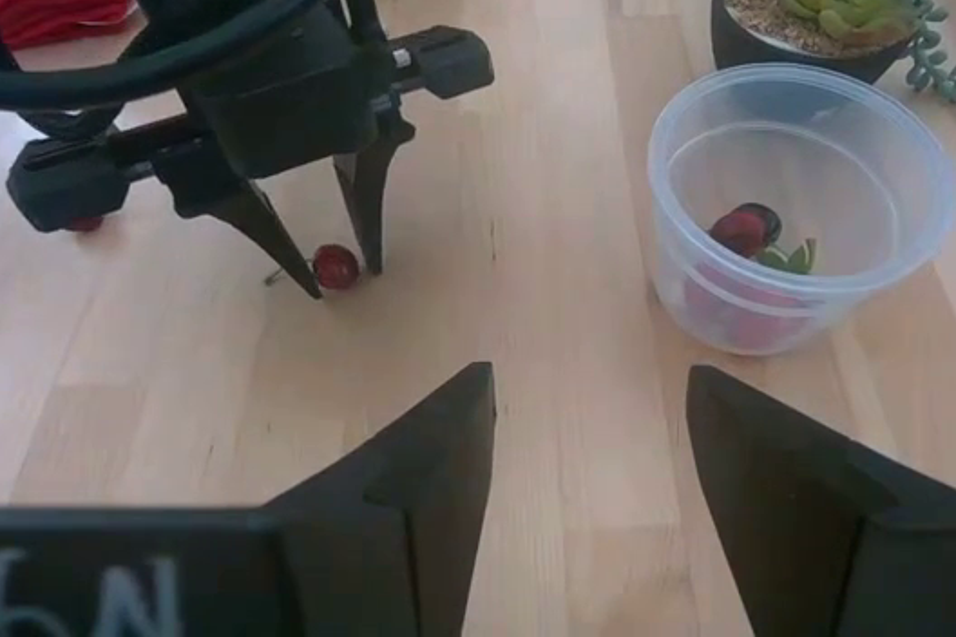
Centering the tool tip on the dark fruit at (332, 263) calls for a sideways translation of 10.6cm left.
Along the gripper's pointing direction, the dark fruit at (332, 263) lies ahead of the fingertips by 17.6cm.
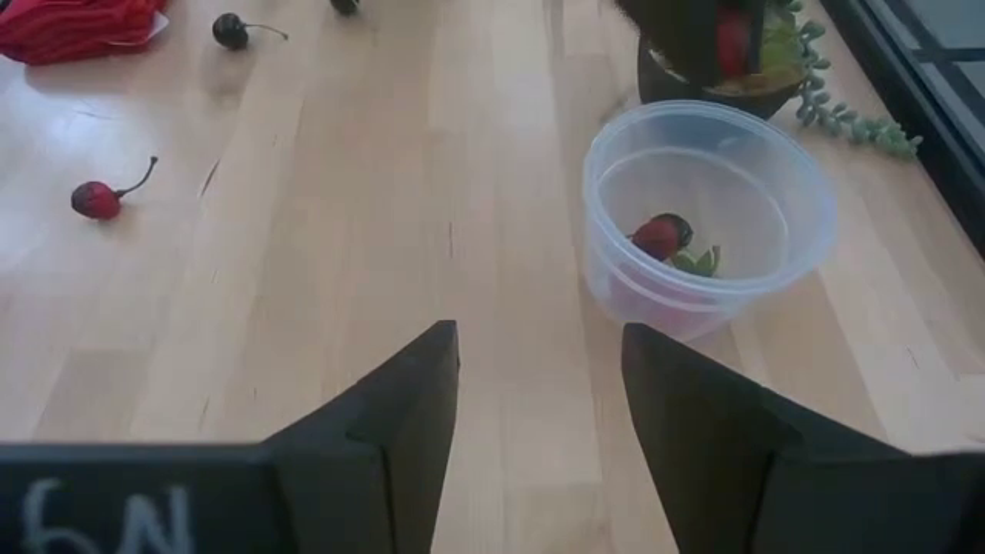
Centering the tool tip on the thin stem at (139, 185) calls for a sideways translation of 24.2cm left.
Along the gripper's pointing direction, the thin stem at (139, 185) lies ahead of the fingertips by 23.4cm.
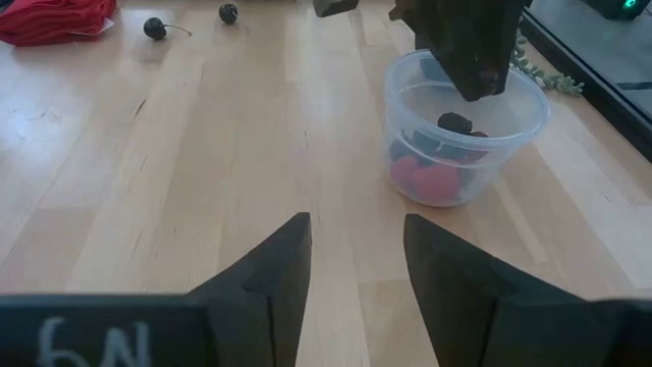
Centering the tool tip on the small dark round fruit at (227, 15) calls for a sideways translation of 14.0cm left.
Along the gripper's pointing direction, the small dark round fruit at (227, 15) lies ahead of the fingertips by 39.4cm.
